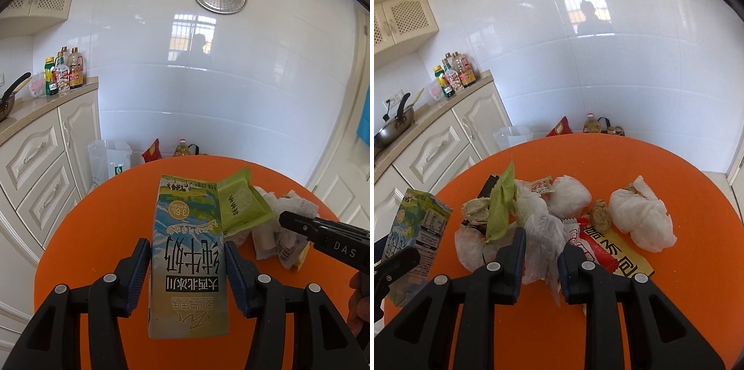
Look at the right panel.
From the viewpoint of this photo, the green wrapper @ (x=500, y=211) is 13.3 centimetres away.
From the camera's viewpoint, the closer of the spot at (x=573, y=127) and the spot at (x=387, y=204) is the spot at (x=387, y=204).
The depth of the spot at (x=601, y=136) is 31.5 centimetres.
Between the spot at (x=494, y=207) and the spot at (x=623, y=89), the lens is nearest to the spot at (x=494, y=207).
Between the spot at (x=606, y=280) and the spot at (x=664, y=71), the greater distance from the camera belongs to the spot at (x=664, y=71).
